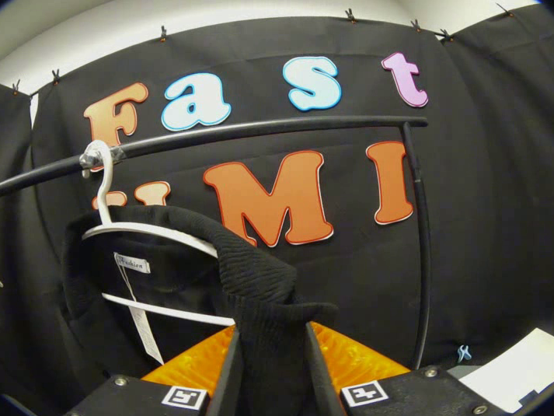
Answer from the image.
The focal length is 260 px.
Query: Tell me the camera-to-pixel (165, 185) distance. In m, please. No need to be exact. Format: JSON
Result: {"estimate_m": 0.75}
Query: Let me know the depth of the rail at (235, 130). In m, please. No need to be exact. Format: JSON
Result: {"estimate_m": 0.26}
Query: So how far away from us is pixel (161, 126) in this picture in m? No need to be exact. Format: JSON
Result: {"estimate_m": 0.76}
